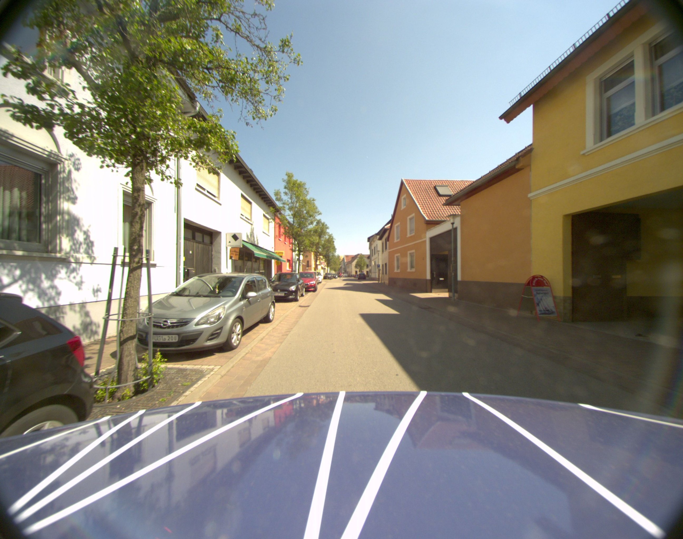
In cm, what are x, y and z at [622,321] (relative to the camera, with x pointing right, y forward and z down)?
(861, 739, 152)

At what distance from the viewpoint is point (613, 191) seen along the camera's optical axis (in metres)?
5.93

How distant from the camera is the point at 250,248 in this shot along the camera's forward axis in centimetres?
1377

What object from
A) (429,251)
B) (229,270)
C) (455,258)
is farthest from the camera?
(429,251)

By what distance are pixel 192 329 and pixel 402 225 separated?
21223mm

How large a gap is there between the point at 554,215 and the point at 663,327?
4.21 metres

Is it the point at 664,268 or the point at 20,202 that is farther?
the point at 664,268

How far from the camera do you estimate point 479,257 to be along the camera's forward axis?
36.5 ft

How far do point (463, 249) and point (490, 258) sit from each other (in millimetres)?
2063

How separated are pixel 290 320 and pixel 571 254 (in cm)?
901

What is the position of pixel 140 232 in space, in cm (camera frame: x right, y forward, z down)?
(-564, 669, -110)

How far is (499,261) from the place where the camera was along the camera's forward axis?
986 cm

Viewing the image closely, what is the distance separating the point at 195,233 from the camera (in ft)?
32.5

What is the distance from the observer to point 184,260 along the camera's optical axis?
9.10 metres

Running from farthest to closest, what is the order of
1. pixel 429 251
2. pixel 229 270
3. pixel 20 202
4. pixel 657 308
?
pixel 429 251 → pixel 229 270 → pixel 657 308 → pixel 20 202

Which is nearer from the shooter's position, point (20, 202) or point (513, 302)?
point (20, 202)

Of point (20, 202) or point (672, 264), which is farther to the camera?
point (672, 264)

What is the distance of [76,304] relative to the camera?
15.7 ft

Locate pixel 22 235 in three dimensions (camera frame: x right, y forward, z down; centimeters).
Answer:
(-577, 432, -65)

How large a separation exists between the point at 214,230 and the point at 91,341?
28.1 ft

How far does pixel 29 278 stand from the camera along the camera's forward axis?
4043mm

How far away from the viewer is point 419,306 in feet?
38.8

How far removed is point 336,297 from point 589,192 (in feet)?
40.2
